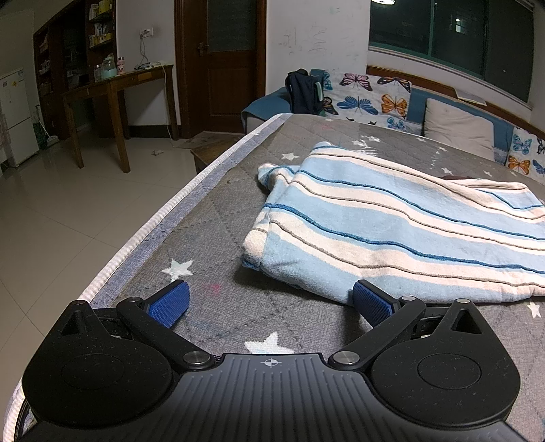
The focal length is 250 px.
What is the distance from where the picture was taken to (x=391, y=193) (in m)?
0.214

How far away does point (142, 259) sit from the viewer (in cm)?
18.4

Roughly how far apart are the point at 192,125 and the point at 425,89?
212.2cm

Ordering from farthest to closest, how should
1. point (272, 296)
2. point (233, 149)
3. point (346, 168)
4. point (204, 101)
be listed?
point (204, 101) > point (233, 149) > point (346, 168) > point (272, 296)

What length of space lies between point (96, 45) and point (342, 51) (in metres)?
2.816

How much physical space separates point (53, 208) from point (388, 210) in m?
2.136

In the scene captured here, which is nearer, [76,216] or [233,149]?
[233,149]

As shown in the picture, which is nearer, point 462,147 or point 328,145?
point 328,145

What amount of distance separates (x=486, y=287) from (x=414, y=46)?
9.012 feet

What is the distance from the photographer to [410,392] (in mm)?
43

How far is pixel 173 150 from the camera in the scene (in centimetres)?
211.2

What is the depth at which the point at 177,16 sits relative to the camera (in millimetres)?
1605

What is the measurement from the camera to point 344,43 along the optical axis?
1511 mm

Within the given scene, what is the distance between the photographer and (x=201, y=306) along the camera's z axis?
0.492 feet

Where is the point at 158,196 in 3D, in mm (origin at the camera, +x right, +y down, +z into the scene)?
(-718, -172, 1511)

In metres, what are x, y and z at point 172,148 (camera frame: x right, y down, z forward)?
(-0.905, -0.690, 2.148)

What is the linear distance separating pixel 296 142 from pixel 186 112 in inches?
86.16

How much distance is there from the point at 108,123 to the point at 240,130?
5.336ft

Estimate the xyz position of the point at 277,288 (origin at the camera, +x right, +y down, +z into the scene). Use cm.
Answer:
(0.4, 4.2, 16.4)

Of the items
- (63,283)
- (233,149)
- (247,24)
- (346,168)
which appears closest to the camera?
(346,168)

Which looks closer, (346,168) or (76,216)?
(346,168)

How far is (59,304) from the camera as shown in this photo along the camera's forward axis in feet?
2.736

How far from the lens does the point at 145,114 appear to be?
228.3 cm
